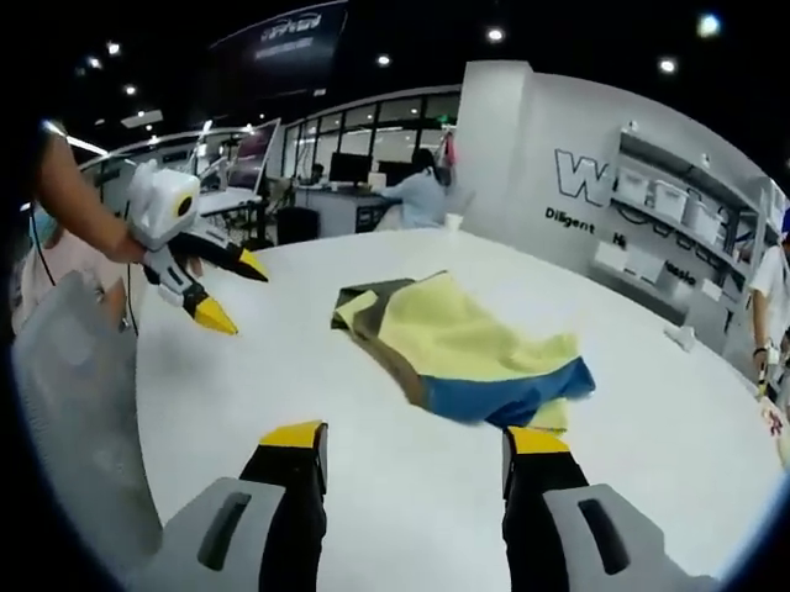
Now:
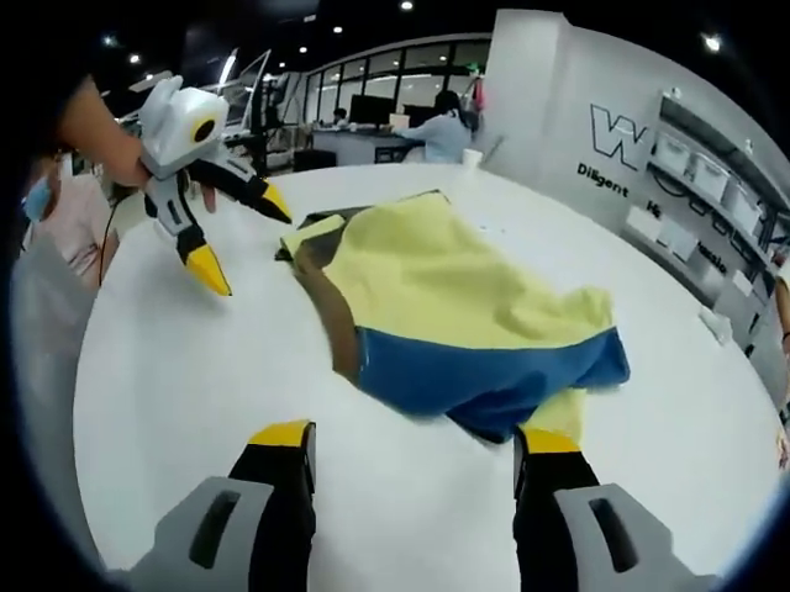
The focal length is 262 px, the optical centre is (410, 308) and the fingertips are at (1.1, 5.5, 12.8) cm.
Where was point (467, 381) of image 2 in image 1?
[493, 400]
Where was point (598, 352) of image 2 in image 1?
[570, 374]
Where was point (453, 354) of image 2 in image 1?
[481, 386]
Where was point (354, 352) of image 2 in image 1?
[422, 391]
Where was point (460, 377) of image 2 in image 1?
[488, 399]
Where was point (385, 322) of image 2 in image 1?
[435, 371]
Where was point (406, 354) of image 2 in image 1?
[454, 389]
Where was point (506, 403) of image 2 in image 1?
[518, 409]
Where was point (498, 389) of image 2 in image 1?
[511, 402]
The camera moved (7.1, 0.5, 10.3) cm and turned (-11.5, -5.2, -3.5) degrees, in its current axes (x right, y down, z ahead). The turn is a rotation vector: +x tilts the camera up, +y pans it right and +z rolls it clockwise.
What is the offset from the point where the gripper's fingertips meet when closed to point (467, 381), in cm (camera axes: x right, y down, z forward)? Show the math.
Same point in image 1: (493, 400)
Lens distortion: too large to triangulate
Depth ≈ 15.8 cm
Right of the camera ≈ 3.6 cm
Down from the camera ≈ 4.6 cm
From the fingertips = (right, down, depth) - fingertips = (3.6, 4.6, 15.8) - (1.1, 5.5, 12.8) = (2.5, -0.9, 3.0) cm
Between the fingers? no
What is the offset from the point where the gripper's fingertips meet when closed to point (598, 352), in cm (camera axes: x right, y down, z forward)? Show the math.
Same point in image 1: (570, 374)
Lens distortion: too large to triangulate
Depth ≈ 17.1 cm
Right of the camera ≈ 15.2 cm
Down from the camera ≈ 3.5 cm
From the fingertips = (right, down, depth) - fingertips = (15.2, 3.5, 17.1) - (1.1, 5.5, 12.8) = (14.1, -2.0, 4.3) cm
Between the fingers? no
